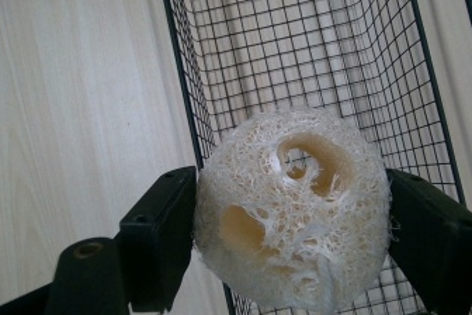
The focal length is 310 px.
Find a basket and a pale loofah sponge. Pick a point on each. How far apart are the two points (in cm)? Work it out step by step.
Basket: pixel (329, 54), depth ≈ 25.9 cm
Pale loofah sponge: pixel (292, 222), depth ≈ 8.1 cm
Difference across the image ≈ 12.0 cm
Depth difference = 25.9 − 8.1 = 17.8 cm
Total distance = √(difference across the image² + depth difference²) = √(12.0² + 17.8²) = 21.5 cm
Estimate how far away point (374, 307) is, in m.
0.251
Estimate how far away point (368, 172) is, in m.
0.084
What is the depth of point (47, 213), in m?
0.260
